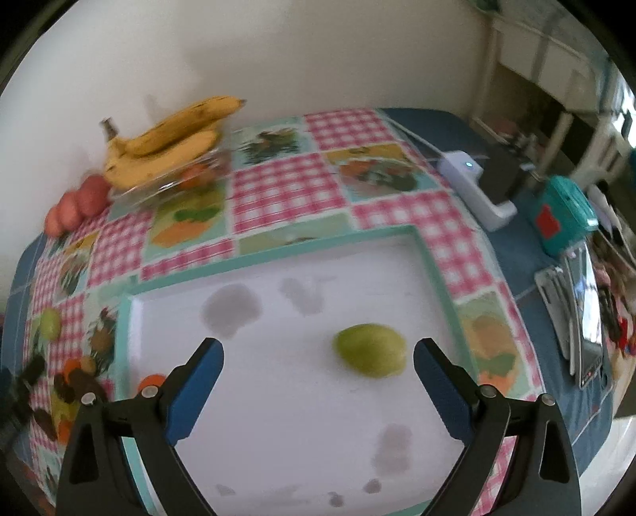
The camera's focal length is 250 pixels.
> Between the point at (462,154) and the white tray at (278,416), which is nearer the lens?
Looks like the white tray at (278,416).
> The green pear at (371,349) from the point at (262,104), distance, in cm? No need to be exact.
About 39 cm apart.
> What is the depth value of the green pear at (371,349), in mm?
Around 150 mm.
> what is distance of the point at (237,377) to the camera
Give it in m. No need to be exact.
Roughly 0.18 m from the viewpoint.
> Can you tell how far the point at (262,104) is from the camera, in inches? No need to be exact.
About 13 in.
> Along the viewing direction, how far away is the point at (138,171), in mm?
The depth is 222 mm.
